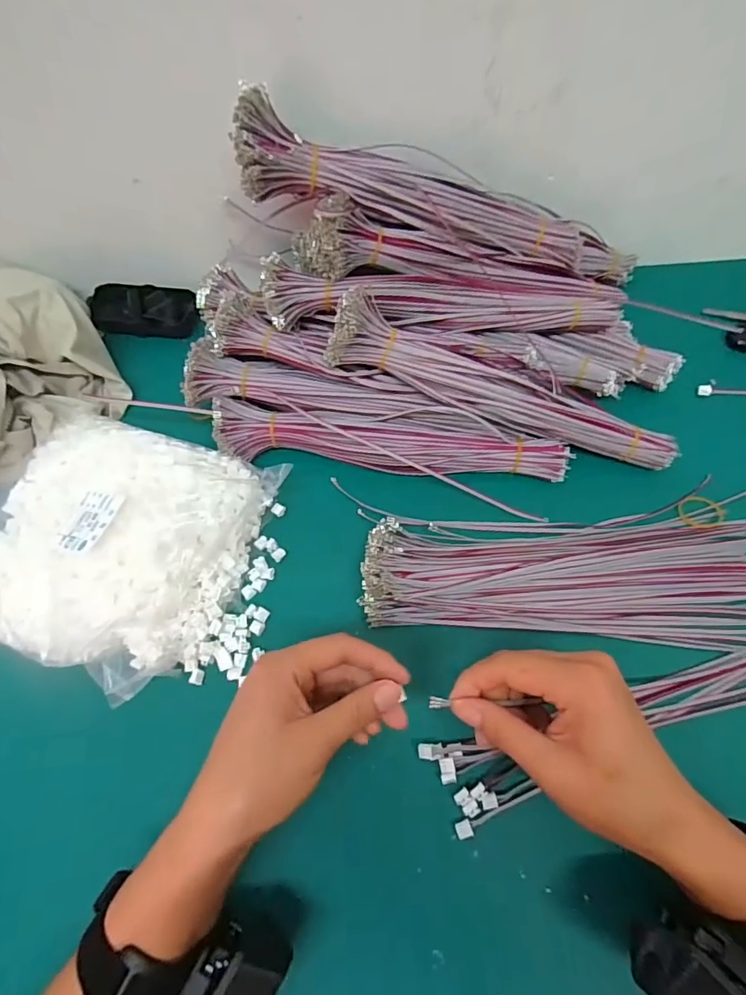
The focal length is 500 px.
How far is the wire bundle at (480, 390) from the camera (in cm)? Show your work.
Edges: (335, 310), (667, 468)
Actual size ≈ 29.5 cm
Size in pixels = √((667 − 335)² + (468 − 310)²) = 368 px
Distance from the camera = focal length × actual size / size in pixels = 500 × 29.5 / 368 = 40.1 cm
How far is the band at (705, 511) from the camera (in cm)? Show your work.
Edges: (676, 507), (725, 518)
Actual size ≈ 4.0 cm
Size in pixels = √((725 − 676)² + (518 − 507)²) = 50 px
Distance from the camera = focal length × actual size / size in pixels = 500 × 4.0 / 50 = 40.0 cm
